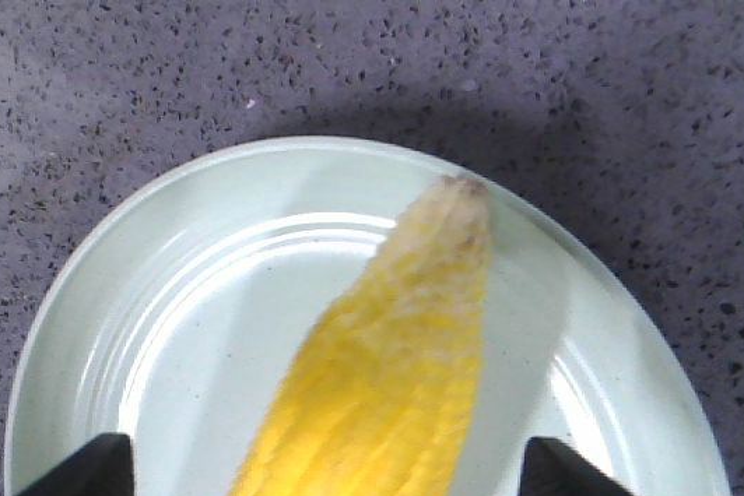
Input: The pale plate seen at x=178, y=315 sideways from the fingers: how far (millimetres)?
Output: left by 46 millimetres
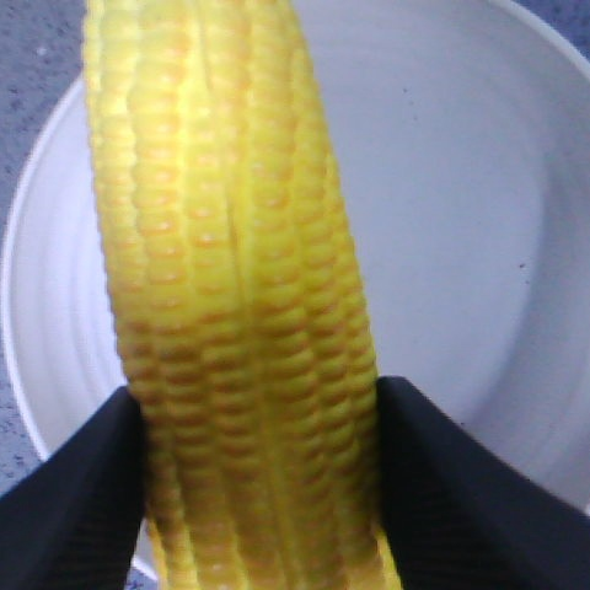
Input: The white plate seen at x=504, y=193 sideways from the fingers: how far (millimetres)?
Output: right by 69 millimetres
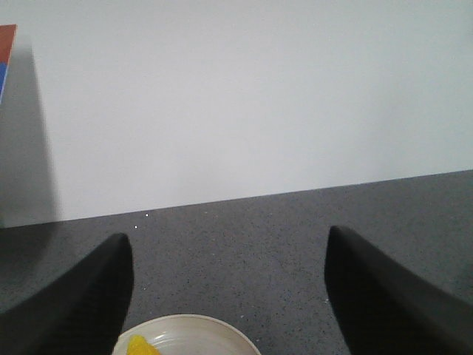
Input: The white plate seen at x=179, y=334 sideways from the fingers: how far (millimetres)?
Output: left by 46 millimetres
